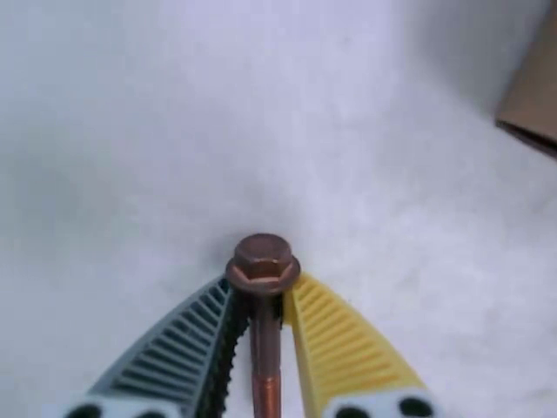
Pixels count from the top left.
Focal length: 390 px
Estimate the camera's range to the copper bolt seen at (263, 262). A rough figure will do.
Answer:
Approx. 0.11 m.
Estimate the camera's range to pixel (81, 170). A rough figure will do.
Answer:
Approx. 0.14 m.
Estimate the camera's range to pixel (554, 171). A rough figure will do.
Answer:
Approx. 0.13 m.
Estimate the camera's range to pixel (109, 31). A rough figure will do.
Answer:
Approx. 0.12 m.
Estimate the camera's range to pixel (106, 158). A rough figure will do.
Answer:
Approx. 0.14 m.
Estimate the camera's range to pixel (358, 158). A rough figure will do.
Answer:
Approx. 0.13 m.
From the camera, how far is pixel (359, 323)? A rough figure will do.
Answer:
Approx. 0.10 m.
